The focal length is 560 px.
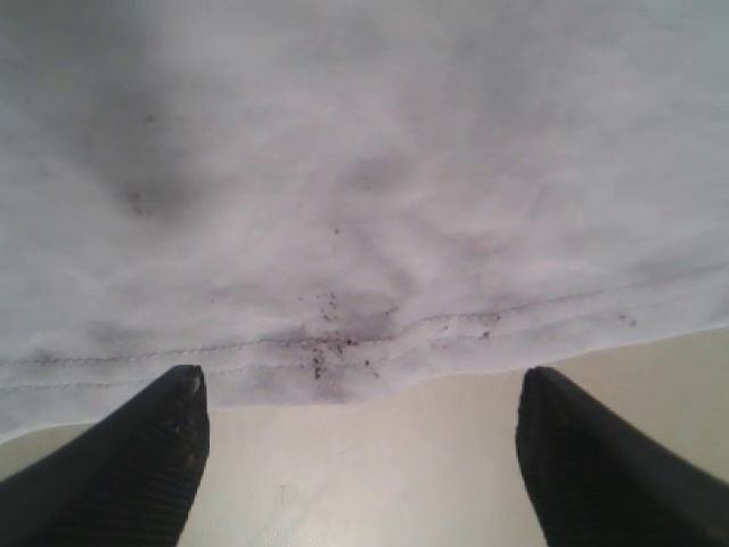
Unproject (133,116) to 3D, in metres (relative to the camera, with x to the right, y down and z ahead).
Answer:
(-0.056, -0.033, 0.139)

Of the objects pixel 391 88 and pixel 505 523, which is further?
pixel 505 523

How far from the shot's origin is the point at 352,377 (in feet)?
0.601

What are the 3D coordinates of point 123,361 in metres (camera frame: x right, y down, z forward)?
(-0.074, 0.034, 0.174)

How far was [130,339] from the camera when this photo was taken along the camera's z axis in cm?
17.1

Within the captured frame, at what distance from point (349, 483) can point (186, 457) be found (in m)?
0.117

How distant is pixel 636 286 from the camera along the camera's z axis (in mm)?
182

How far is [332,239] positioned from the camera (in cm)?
16.0

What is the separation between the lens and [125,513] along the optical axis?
8.2 centimetres

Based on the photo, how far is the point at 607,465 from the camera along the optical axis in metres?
0.083

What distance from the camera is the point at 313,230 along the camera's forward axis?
159 mm

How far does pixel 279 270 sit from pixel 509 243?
0.225 ft

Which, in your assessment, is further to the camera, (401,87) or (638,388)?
(638,388)

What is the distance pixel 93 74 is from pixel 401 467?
0.533ft

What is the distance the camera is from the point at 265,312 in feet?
0.562

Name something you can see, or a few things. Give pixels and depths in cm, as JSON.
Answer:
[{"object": "stitched hem", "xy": [342, 354], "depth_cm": 17.9}]

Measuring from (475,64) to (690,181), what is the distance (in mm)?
74
